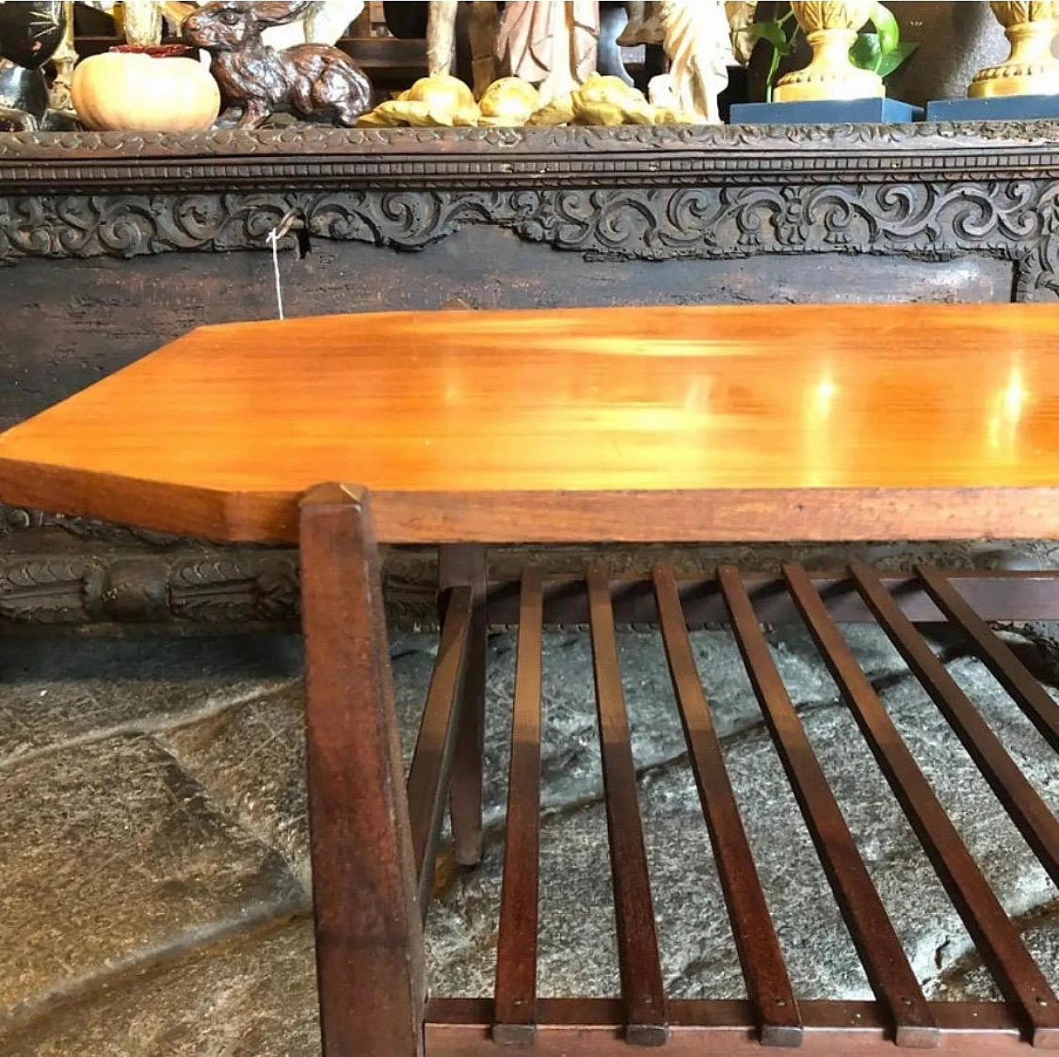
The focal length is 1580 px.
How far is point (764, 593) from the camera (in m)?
1.088
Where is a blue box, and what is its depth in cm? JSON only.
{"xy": [824, 113], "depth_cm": 129.2}
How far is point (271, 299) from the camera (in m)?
1.342
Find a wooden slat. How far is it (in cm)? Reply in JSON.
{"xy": [832, 833], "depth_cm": 82.8}
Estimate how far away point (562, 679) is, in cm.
138.9
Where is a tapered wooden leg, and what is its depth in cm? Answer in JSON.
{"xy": [473, 703], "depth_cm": 103.7}
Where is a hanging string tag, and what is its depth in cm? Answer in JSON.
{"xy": [275, 251], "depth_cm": 132.8}
